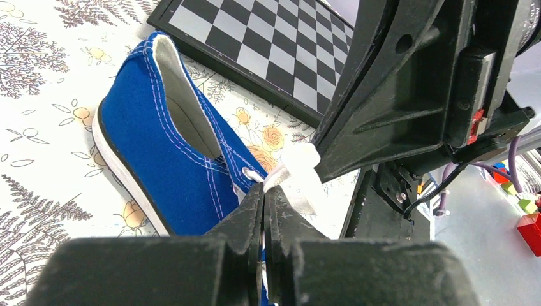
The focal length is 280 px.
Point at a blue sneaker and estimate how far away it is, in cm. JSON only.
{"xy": [179, 159], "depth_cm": 15.3}
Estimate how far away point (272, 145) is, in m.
0.28
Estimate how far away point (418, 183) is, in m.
0.41
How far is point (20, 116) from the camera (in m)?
0.17
